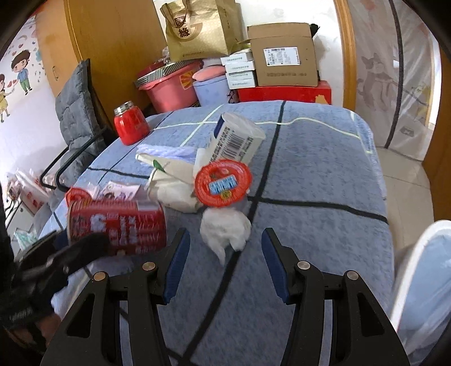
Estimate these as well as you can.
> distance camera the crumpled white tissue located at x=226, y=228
About 12.7 centimetres.
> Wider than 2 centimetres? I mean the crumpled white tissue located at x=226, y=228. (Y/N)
Y.
